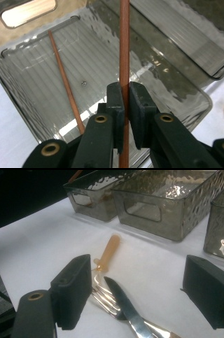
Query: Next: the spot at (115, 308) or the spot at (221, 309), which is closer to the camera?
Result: the spot at (221, 309)
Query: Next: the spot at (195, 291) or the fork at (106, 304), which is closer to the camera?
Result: the spot at (195, 291)
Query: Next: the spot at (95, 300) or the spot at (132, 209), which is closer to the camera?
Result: the spot at (95, 300)
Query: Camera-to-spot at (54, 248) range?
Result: 0.333 m
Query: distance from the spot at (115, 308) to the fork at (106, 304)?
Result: 0.014 m
